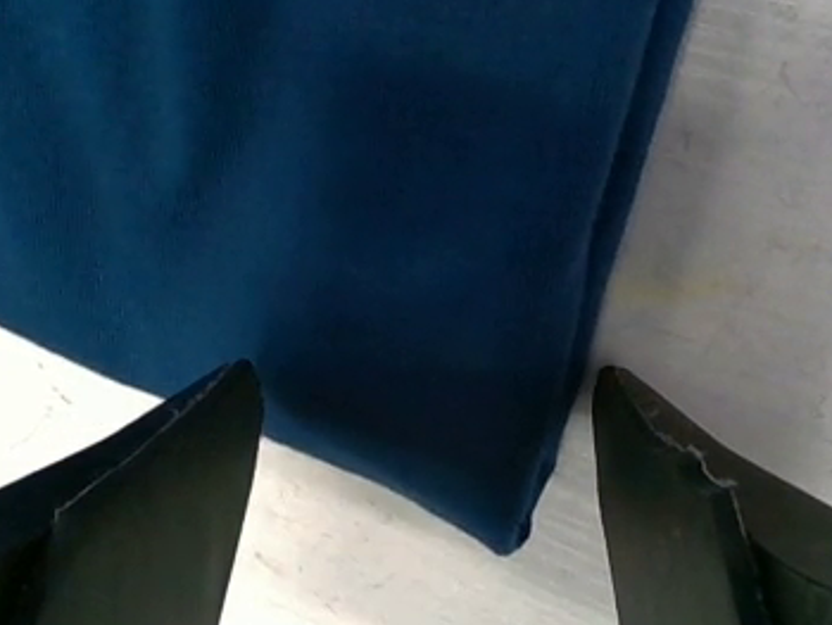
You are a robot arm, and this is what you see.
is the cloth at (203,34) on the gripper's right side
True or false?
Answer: False
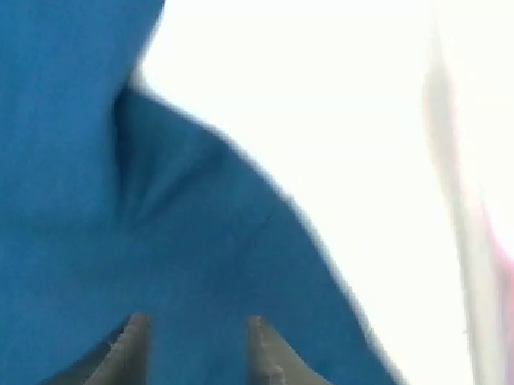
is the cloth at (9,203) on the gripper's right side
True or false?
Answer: False
